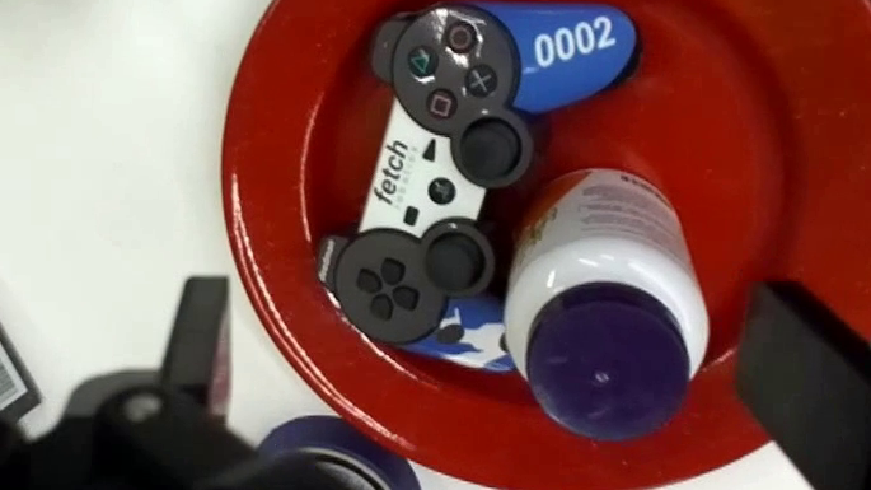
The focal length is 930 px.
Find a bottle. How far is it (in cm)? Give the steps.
Location: (605, 322)
Endpoints: (507, 335), (694, 277)
Size in the image = sqrt((694 - 507)**2 + (335 - 277)**2) = 196 px
Physical size ~ 6.2 cm
Distance = focal length * physical size / size in the image = 930 * 6.2 / 196 = 29.4 cm
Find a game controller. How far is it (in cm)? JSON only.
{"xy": [482, 65], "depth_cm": 33.5}
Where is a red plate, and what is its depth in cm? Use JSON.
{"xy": [758, 119], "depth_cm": 35.9}
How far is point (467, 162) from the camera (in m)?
0.341
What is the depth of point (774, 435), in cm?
14.8
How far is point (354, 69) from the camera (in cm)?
38.0
